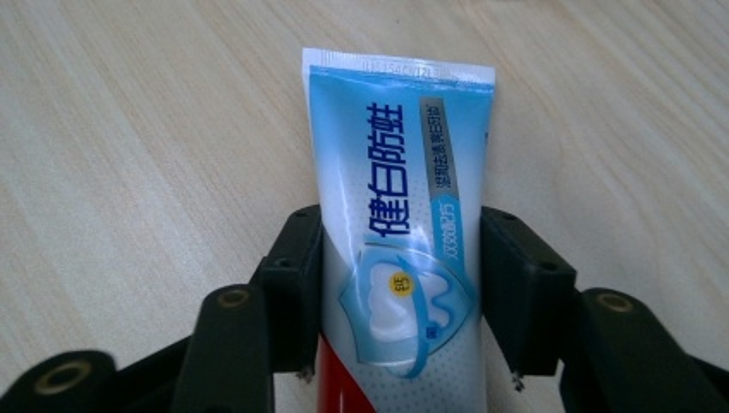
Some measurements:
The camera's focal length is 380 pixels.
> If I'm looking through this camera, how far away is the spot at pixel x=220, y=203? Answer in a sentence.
The depth is 11.6 cm.
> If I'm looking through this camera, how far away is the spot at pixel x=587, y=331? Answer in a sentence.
The depth is 6.2 cm.
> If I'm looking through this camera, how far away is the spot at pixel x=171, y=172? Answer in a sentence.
The depth is 11.8 cm.
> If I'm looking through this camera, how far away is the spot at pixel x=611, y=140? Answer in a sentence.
The depth is 12.0 cm.
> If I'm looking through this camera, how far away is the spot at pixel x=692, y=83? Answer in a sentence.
The depth is 12.4 cm.
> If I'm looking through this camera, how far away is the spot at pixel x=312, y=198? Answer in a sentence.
The depth is 11.6 cm.
